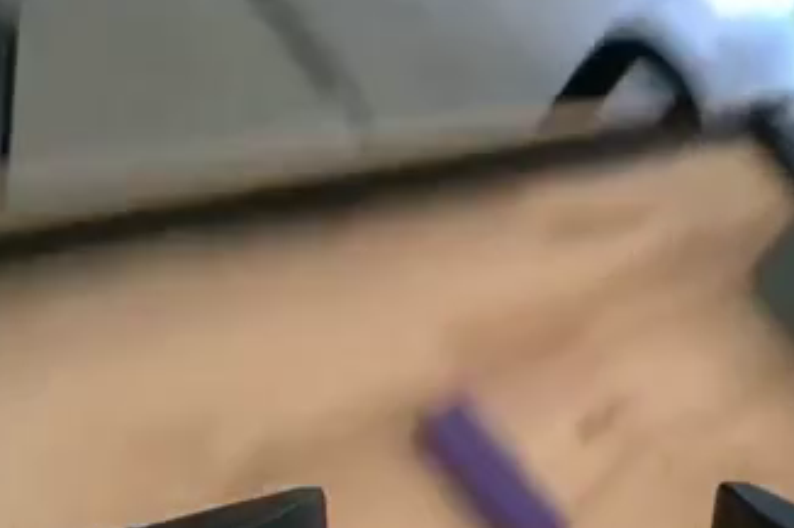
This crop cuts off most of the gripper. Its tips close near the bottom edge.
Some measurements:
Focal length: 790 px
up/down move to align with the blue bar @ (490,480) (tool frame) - 3.5 inches down
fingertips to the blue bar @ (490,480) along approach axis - 7.5 inches
